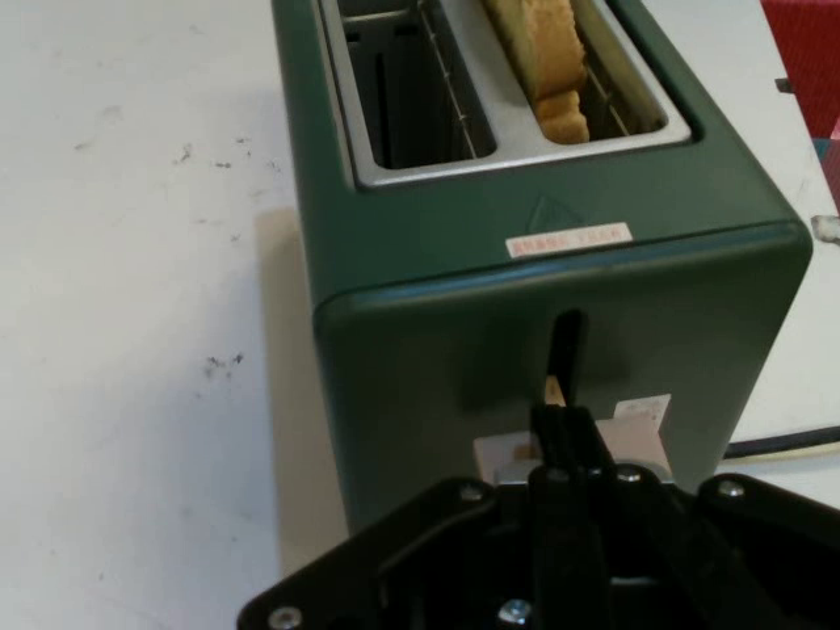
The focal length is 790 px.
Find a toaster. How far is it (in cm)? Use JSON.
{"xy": [488, 259], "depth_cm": 19.3}
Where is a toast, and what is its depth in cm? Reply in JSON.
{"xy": [534, 29], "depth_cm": 22.1}
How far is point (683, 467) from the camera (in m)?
0.267
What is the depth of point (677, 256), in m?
0.194
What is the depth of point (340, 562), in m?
0.117
